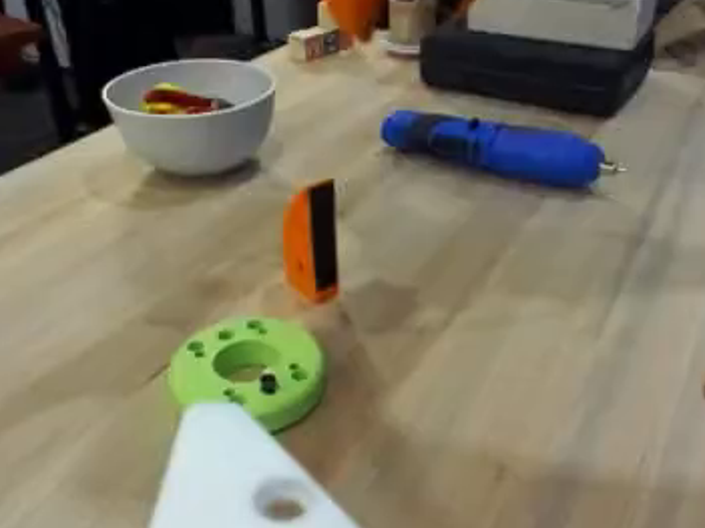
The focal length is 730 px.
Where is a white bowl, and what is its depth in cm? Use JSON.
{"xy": [189, 143], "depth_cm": 60.7}
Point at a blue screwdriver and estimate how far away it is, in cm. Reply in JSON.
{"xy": [555, 157], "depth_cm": 61.8}
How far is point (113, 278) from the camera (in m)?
0.530
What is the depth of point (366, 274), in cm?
53.3
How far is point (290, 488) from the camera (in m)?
0.134
